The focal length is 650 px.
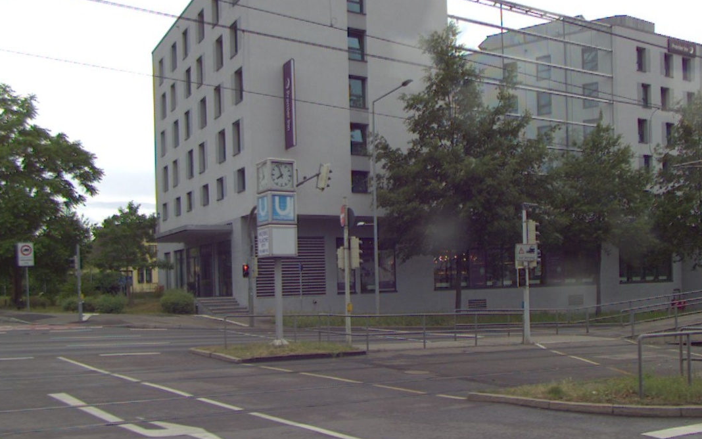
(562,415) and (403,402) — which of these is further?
(403,402)

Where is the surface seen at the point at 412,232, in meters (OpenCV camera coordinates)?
(3.32, 0.75, 35.68)

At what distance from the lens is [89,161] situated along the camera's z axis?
152ft

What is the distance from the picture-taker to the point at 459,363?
1361 cm

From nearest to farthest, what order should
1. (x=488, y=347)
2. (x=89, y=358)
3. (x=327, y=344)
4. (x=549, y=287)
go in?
(x=89, y=358)
(x=327, y=344)
(x=488, y=347)
(x=549, y=287)

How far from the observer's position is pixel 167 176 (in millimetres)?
51304

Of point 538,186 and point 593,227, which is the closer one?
point 538,186

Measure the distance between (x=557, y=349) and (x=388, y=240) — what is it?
2125 centimetres

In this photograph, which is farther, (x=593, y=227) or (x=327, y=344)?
(x=593, y=227)

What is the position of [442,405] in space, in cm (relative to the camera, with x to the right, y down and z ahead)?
(119, 234, 837)

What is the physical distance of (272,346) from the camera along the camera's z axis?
1537 cm

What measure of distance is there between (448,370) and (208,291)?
31.7 m

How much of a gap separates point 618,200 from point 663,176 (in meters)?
10.2

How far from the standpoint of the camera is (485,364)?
13.2m

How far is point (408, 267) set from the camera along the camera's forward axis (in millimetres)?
44858

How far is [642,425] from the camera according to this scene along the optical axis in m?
7.28

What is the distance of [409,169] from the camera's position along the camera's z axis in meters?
35.0

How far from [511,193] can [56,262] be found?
29021 millimetres

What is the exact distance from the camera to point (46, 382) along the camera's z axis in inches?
404

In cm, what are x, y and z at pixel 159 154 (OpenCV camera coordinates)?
(-1578, -512, 5325)

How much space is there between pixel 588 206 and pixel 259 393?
3601 centimetres

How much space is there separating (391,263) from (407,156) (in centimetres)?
716

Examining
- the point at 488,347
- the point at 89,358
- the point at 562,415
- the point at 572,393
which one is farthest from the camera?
the point at 488,347
